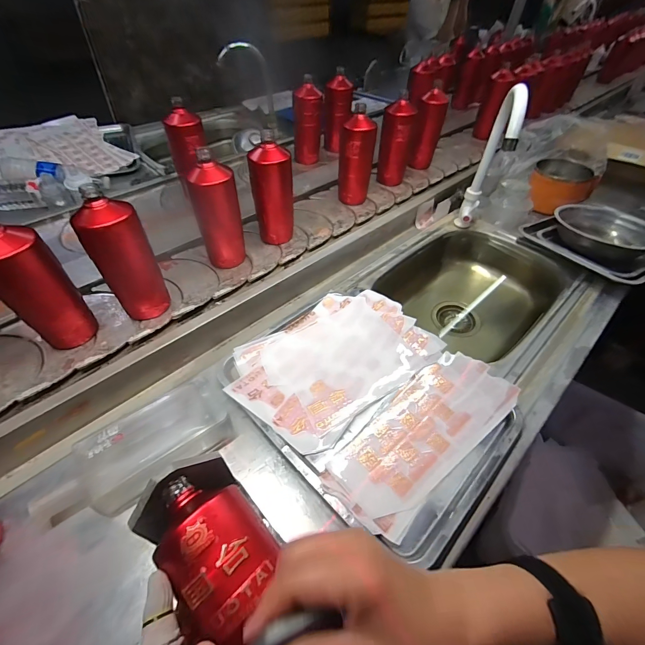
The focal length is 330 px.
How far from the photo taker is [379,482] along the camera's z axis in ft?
1.366

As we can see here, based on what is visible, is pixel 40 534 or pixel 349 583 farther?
pixel 40 534

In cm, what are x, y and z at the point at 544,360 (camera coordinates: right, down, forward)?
(37.1, 6.3, 55.9)

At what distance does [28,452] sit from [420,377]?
1.952 ft

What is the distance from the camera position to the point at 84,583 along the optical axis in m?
0.362

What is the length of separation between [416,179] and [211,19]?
1.012 m

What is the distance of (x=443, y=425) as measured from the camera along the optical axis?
0.472 meters

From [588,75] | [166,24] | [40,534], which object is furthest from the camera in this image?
[588,75]

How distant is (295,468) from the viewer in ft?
1.383

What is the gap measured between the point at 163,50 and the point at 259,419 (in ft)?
4.602

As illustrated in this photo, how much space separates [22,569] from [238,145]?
1154mm

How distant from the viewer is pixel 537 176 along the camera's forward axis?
85.3cm

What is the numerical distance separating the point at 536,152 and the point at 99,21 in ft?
4.356

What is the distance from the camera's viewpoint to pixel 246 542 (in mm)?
272

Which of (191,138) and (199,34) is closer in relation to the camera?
(191,138)

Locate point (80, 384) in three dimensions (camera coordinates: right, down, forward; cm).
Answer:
(-36.1, 9.2, 49.8)

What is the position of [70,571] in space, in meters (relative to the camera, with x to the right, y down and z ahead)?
(-0.279, 0.276, 0.371)

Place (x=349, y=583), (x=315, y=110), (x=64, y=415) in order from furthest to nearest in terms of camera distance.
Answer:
(x=315, y=110) → (x=64, y=415) → (x=349, y=583)

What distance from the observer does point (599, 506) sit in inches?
40.38

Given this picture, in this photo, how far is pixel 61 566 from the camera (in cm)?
37.3

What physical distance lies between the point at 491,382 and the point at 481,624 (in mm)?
341

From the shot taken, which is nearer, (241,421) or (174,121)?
(241,421)

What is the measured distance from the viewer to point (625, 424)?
41.44 inches
